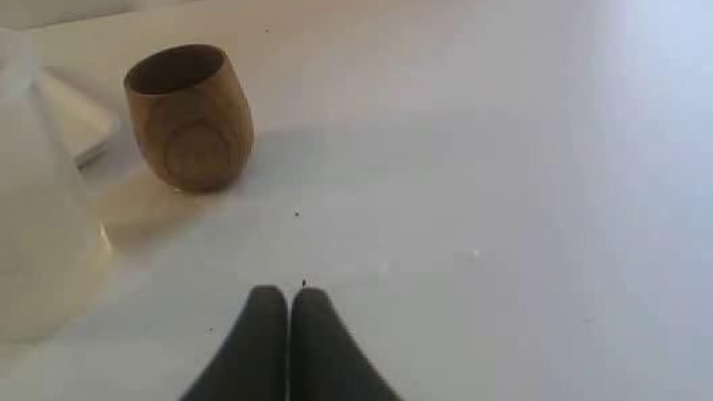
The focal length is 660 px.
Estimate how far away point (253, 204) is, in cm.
44.7
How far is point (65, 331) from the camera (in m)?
0.385
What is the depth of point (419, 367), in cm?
31.4
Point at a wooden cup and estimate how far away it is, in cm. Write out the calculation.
Location: (189, 115)
Endpoints: (174, 48), (210, 192)
Span in the image = sqrt((210 - 174)^2 + (192 - 48)^2) = 148 px
True span ≈ 10.4 cm
Distance from the camera = focal length * true span / span in the image = 660 * 10.4 / 148 = 46.4 cm
